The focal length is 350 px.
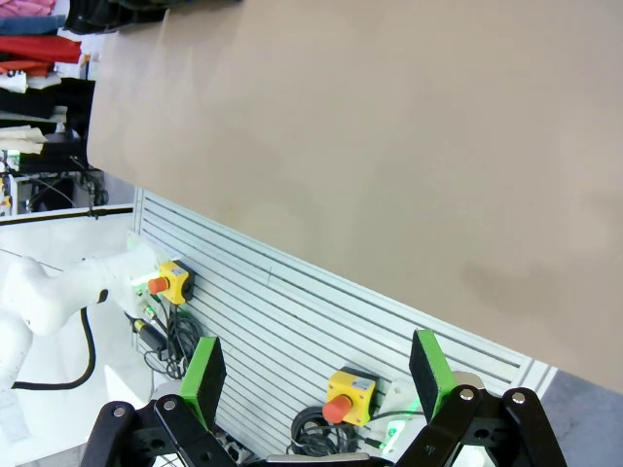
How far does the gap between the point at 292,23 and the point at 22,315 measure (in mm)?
751

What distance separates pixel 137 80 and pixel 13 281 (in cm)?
52.2

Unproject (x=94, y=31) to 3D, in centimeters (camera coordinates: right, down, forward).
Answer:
(-47.5, -45.9, 57.8)

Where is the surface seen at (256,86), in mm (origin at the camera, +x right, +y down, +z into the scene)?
(-76, -218, 466)

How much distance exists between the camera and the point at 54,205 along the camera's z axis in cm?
263.6

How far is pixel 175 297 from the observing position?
2.555 ft

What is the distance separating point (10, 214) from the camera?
211.8cm

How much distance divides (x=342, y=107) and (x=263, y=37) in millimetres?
176

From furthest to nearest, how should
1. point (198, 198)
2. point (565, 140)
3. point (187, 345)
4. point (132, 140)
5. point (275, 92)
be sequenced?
point (187, 345) > point (132, 140) > point (198, 198) > point (275, 92) > point (565, 140)

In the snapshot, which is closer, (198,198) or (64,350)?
(198,198)

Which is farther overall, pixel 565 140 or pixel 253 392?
pixel 253 392

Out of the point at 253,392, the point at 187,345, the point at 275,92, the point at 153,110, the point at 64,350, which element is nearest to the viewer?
the point at 275,92

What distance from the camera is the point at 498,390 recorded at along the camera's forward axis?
1.506 ft

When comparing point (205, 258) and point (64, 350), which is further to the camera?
point (64, 350)

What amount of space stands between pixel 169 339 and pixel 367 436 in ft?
1.807

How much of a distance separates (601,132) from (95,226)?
1.279 metres

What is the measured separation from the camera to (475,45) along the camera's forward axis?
1.001 feet

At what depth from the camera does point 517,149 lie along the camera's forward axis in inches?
11.92

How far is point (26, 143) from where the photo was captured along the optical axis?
1321 mm

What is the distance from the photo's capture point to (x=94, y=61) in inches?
93.39

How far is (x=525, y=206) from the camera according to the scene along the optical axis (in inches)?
12.07

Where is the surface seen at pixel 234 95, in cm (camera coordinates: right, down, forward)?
(-11.4, -21.5, 49.1)

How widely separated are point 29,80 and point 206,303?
157.6cm
